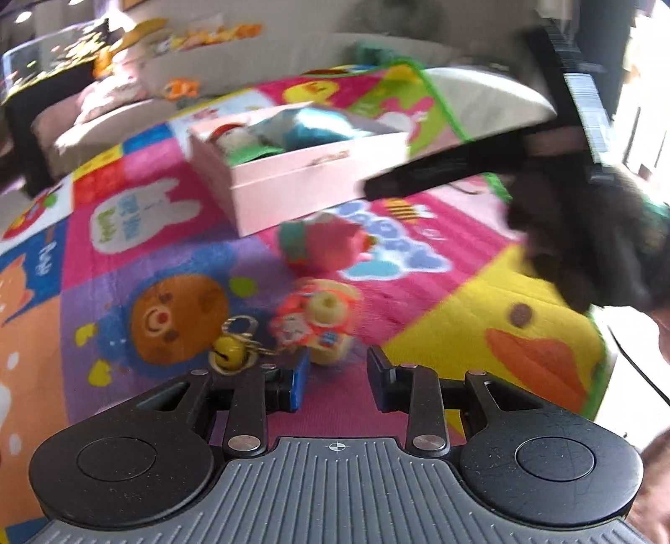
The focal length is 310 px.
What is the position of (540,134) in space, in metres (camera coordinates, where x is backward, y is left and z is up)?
(-0.123, -0.104, 0.072)

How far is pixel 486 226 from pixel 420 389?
0.879 feet

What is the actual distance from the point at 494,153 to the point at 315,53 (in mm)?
1200

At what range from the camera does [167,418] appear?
0.064 m

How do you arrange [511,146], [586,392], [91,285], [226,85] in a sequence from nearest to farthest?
[511,146] → [586,392] → [91,285] → [226,85]

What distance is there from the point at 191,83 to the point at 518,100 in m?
1.481

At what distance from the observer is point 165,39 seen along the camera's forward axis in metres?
1.277

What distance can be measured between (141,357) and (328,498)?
0.179 metres

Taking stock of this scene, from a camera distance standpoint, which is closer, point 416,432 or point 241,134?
point 416,432

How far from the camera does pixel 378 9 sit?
0.895 metres

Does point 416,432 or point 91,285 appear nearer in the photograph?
point 416,432

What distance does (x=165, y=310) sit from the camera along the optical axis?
0.669 ft

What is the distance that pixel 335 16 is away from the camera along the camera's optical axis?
3.413 ft

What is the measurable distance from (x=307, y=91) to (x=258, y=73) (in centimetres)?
82.2

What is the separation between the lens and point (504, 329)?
0.201 metres

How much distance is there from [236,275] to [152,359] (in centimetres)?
9.3

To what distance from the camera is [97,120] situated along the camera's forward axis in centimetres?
115.1

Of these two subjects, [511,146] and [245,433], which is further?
[511,146]

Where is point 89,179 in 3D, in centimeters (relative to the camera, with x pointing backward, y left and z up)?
(-35.6, 38.1, 14.8)

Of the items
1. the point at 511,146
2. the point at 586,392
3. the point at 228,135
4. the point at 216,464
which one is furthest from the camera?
the point at 228,135

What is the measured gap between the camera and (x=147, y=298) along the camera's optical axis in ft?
0.694

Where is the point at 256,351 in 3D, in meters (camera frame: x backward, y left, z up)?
(-0.179, 0.047, -0.045)

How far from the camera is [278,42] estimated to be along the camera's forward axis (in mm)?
1032
